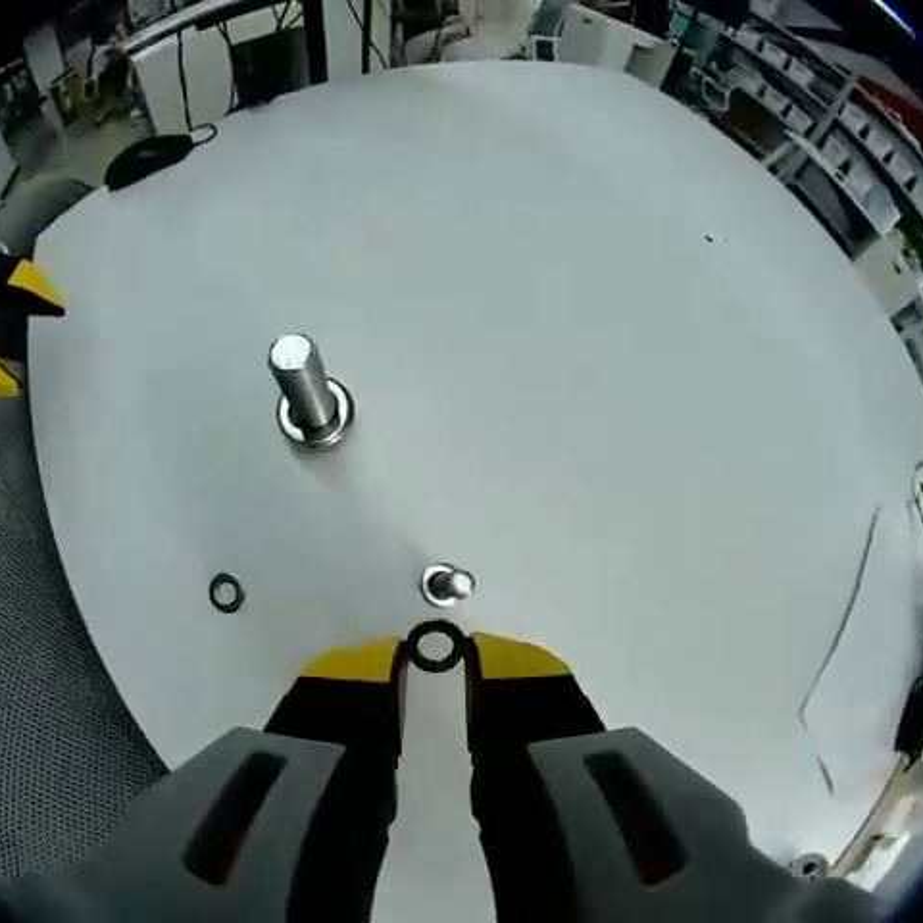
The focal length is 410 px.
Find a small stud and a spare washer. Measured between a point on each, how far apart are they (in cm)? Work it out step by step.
Small stud: pixel (447, 581), depth ~ 18.2 cm
Spare washer: pixel (225, 591), depth ~ 17.6 cm
Offset across the image ~ 10.8 cm
Depth offset = 18.2 - 17.6 = 0.6 cm
Straight-line distance = sqrt(offset across the image**2 + depth offset**2) = sqrt(10.8**2 + 0.6**2) = 10.8 cm
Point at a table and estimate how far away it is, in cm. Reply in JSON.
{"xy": [587, 308], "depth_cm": 24.1}
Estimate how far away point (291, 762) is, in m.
0.050
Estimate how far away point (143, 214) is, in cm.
26.5
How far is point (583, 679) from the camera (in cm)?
17.1
